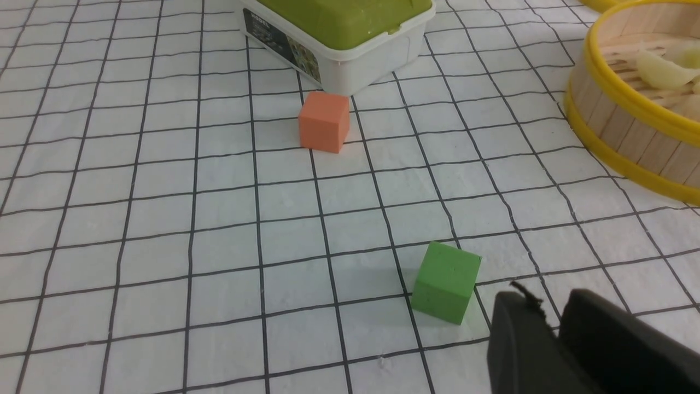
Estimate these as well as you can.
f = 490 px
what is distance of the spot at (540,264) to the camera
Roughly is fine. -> 36 cm
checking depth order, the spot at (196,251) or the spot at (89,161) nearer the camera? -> the spot at (196,251)
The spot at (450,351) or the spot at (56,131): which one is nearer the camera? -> the spot at (450,351)
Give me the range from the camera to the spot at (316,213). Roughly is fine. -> 39 cm
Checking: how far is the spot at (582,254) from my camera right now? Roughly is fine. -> 37 cm
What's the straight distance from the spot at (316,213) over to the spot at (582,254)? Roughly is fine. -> 20 cm
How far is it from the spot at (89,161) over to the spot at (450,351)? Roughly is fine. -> 33 cm
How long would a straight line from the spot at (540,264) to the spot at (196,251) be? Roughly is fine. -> 25 cm
